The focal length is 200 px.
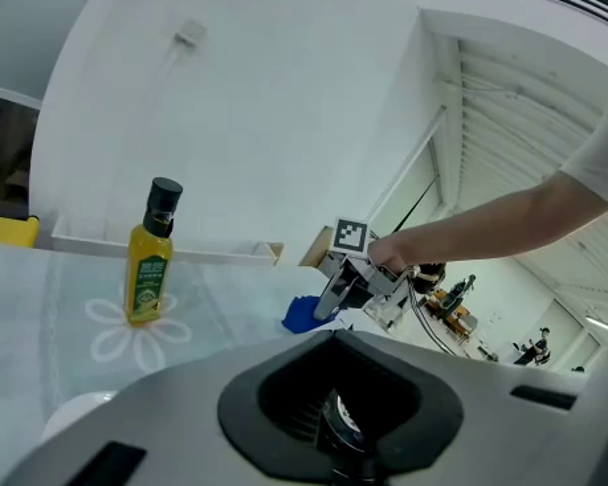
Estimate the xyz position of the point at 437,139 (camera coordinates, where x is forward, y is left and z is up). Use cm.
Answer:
(212.3, -176.6, 139.8)

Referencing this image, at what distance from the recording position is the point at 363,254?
32.0cm

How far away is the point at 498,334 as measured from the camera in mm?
3135

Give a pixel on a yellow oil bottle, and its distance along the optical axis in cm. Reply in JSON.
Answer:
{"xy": [151, 254], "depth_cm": 20.7}

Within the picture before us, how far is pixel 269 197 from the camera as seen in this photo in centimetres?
112.4

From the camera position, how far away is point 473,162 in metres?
2.275

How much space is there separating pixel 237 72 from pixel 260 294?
0.812m

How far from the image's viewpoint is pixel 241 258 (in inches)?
40.97

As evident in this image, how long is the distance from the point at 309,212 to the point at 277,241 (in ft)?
0.999

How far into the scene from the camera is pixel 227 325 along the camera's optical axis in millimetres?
335

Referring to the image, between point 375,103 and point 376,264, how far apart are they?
1269mm

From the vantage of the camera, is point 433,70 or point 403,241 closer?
point 403,241

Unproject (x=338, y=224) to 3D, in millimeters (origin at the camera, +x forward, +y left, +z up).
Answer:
(340, -59, 32)

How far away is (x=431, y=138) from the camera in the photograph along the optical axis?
7.051ft

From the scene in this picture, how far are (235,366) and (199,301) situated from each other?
0.322 meters

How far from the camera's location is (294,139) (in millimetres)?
976

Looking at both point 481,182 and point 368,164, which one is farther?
point 481,182

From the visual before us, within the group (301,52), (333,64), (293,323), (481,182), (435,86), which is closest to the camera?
(293,323)
